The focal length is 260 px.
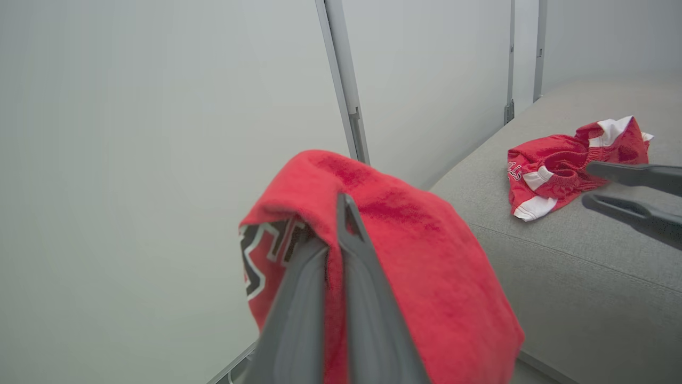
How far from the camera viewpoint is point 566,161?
41.7cm

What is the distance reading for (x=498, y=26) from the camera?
1158 millimetres

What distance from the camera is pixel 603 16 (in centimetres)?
96.8

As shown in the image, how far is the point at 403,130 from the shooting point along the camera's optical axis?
866mm

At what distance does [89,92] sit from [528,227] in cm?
69.4

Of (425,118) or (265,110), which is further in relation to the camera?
(425,118)

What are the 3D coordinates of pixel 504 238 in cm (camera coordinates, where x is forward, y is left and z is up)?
(41.8, -26.5, -7.5)

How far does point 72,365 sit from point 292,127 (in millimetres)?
591

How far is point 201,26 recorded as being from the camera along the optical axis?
0.430 m

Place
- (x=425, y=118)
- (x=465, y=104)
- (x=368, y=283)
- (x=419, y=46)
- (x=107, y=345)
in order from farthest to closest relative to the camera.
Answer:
1. (x=465, y=104)
2. (x=425, y=118)
3. (x=419, y=46)
4. (x=107, y=345)
5. (x=368, y=283)

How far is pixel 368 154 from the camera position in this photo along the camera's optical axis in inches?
30.86

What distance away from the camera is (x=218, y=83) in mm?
470

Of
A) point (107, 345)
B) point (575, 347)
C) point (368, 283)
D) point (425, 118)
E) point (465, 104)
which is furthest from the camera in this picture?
point (465, 104)

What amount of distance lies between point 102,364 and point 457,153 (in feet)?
4.217

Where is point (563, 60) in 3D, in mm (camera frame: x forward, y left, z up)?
(1171, -1064, 628)

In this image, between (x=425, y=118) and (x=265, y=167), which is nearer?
(x=265, y=167)

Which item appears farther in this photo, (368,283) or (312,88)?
(312,88)

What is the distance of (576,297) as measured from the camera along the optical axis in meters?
0.345

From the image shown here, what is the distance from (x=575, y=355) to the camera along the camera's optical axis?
1.215 ft

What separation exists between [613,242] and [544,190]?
113mm

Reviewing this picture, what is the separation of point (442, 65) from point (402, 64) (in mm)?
242

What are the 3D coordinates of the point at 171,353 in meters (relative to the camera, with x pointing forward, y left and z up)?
(0.525, 0.346, -0.331)

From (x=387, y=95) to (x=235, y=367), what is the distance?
0.842 meters
